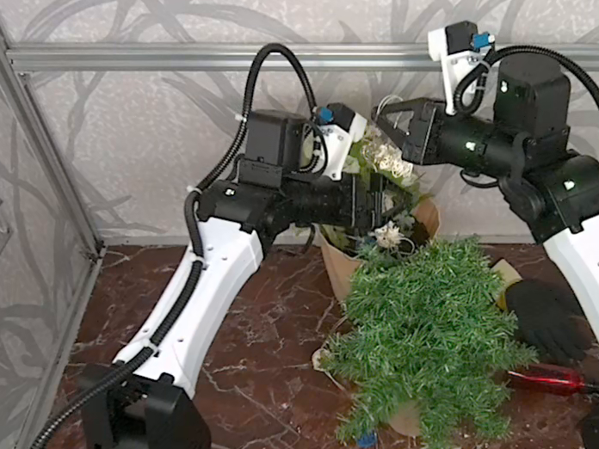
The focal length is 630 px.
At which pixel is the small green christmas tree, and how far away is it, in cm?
(429, 349), 75.9 cm
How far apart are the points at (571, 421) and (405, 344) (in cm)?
39.5
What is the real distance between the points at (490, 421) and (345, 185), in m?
0.376
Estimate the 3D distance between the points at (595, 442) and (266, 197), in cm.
41.2
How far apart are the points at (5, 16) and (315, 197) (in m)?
0.578
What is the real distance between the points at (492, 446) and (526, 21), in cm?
64.3
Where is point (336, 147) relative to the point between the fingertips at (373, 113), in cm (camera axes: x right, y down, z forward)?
-4.5, 3.1, 3.8
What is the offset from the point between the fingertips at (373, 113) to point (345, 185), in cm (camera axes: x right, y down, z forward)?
-3.3, 8.0, 2.2
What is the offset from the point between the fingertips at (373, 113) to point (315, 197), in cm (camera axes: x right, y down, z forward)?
-6.8, 9.7, 0.7
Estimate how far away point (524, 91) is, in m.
0.580
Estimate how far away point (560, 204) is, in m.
0.580
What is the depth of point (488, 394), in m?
0.819
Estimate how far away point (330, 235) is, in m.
1.013
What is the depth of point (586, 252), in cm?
57.9
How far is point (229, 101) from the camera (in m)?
1.042
